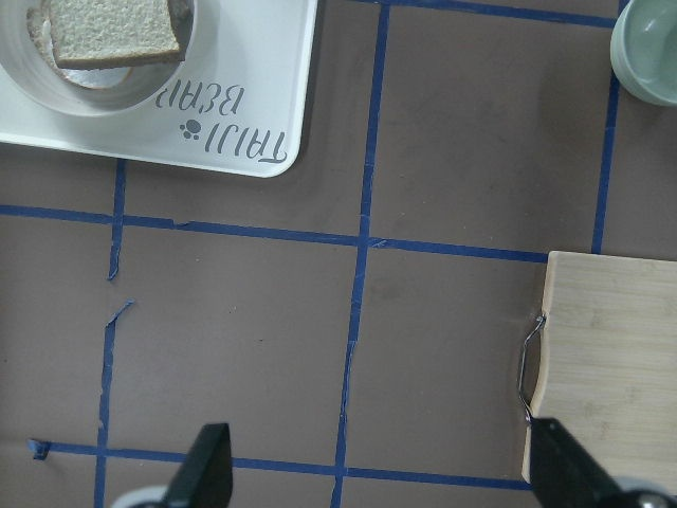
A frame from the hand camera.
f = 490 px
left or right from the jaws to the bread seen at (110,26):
Left.
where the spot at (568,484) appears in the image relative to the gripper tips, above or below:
Below.
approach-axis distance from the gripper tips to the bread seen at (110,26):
11.8 inches.
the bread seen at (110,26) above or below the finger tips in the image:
Above.
